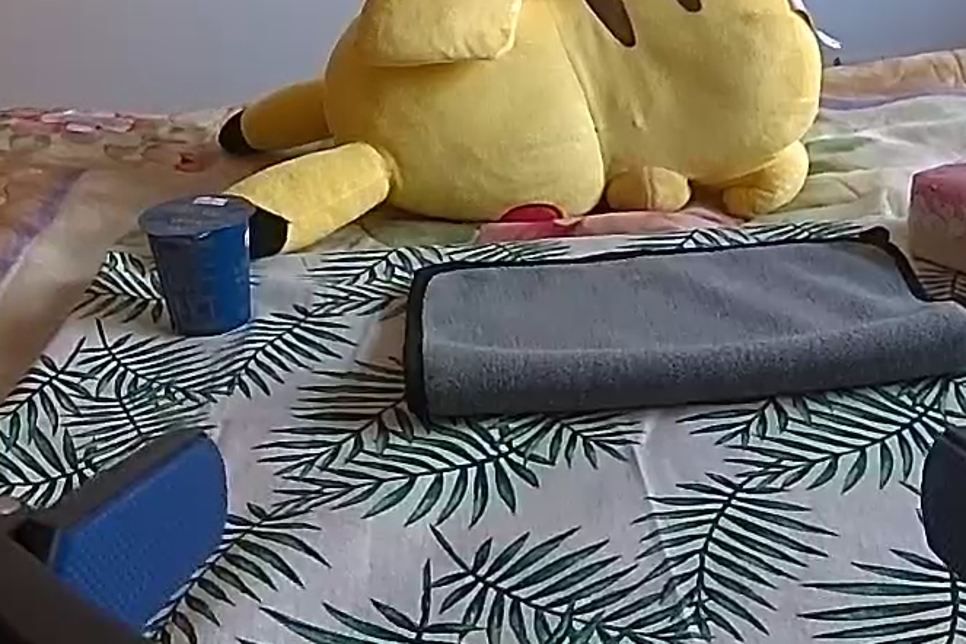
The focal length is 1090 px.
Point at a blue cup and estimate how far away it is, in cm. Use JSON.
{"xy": [194, 232], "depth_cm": 54.9}
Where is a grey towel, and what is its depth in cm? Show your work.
Position in the image: (478, 350)
Opposite edges: (405, 347), (964, 304)
Size in the image = √((964 - 405)² + (347 - 304)²) = 561 px
Physical size ≈ 27.2 cm
Distance = focal length · physical size / size in the image = 1090 · 27.2 / 561 = 52.8 cm
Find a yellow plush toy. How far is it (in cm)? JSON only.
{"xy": [574, 67], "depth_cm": 77.8}
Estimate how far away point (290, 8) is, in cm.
172.7
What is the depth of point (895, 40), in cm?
182.4
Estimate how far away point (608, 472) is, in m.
0.440
